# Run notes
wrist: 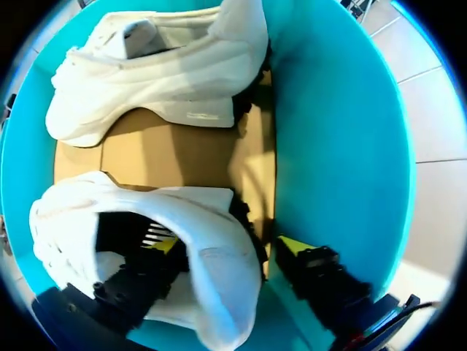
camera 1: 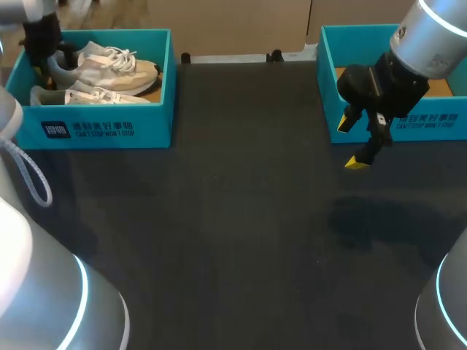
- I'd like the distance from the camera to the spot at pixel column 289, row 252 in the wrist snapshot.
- about 80 millimetres
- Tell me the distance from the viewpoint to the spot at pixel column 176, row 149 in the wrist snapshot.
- about 151 millimetres
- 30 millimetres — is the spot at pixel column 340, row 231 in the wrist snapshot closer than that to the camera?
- no
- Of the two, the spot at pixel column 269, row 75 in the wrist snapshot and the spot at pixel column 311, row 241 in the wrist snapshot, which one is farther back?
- the spot at pixel column 269, row 75 in the wrist snapshot
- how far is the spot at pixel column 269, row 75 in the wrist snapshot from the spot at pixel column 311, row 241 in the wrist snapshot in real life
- about 186 millimetres
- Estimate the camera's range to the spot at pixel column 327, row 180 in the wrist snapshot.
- about 78 millimetres
